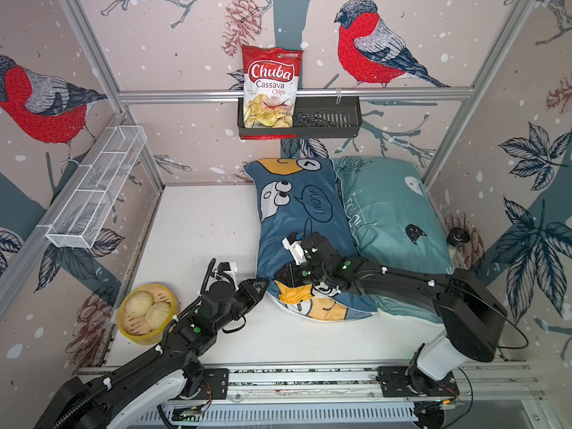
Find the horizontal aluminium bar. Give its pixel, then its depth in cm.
(121, 92), 94.3 cm
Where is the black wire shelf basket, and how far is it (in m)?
(315, 117), 1.084 m
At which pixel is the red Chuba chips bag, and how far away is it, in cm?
(272, 75), 84.4 cm
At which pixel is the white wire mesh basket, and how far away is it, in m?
(98, 181), 0.813 m
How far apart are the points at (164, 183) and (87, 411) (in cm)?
97.0
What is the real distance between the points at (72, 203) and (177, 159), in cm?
51.4
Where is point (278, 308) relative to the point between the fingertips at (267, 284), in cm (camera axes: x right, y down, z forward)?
3.3, 7.7, 2.2
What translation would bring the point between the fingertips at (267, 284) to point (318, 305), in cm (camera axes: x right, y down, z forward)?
15.7, 8.0, 5.0
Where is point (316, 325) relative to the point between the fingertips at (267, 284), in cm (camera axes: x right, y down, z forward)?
14.7, 13.5, 4.0
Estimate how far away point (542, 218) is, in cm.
71.0
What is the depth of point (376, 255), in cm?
86.9
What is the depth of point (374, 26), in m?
0.830
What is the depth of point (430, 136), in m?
1.093
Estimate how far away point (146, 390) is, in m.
0.520
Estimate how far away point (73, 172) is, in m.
0.761
